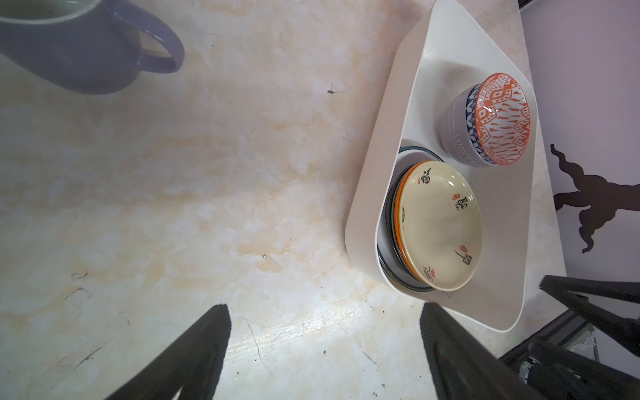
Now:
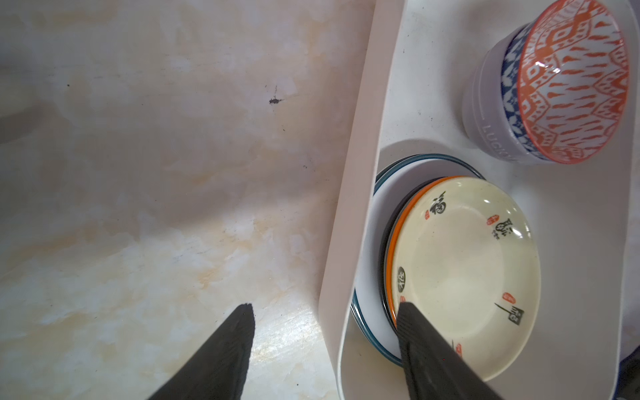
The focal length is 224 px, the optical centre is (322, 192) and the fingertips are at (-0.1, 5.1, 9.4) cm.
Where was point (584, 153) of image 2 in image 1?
[507, 161]
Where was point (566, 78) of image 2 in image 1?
[499, 121]
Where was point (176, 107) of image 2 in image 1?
[272, 78]
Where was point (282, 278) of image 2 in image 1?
[321, 208]
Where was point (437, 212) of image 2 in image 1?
[424, 182]
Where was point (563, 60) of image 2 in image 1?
[498, 110]
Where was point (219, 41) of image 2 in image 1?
[303, 47]
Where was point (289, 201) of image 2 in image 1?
[331, 157]
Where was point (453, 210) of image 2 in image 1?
[435, 183]
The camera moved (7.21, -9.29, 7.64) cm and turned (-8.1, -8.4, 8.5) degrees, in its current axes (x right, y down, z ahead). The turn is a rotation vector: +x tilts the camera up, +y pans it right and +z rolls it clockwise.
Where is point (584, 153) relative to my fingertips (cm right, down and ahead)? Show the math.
In image 1: (507, 161)
Lens distortion: small
Corrected for the turn = (507, 161) rotated by (8.1, 8.4, -8.5) degrees = (570, 85)
Shift in y = 85 − 153 = -68 px
Pixels from centre = 85 − 192 = -107 px
Depth = (focal length × move down − pixels from centre × move ahead) / shift = (224 × (-9.29) − (-107) × 7.64) / (-68) = (-2080.96 − (-817.48)) / (-68) = -1263.48 / (-68) = 18.6 cm
Right of the camera ≈ 21.8 cm
Down from the camera ≈ -3.0 cm
From the fingertips = (right, down, depth) − fingertips = (21.8, -3.0, 18.6) − (-0.1, 5.1, 9.4) = (21.9, -8.1, 9.2) cm
Between the fingers? no
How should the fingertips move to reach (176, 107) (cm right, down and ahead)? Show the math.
In image 1: (272, 78)
Lens distortion: small
Corrected for the turn = (272, 78) rotated by (8.1, 8.4, -8.5) degrees = (283, 46)
Shift in x = 283 − 176 = 107 px
Pixels from centre = 283 − 322 = -39 px
Depth = (focal length × move right − pixels from centre × move ahead) / shift = (224 × 7.21 − (-39) × 7.64) / 107 = (1615.04 − (-297.96)) / 107 = 1913 / 107 = 17.9 cm
Right of the camera ≈ -11.8 cm
Down from the camera ≈ -6.3 cm
From the fingertips = (right, down, depth) − fingertips = (-11.8, -6.3, 17.9) − (-0.1, 5.1, 9.4) = (-11.7, -11.4, 8.5) cm
Between the fingers? no
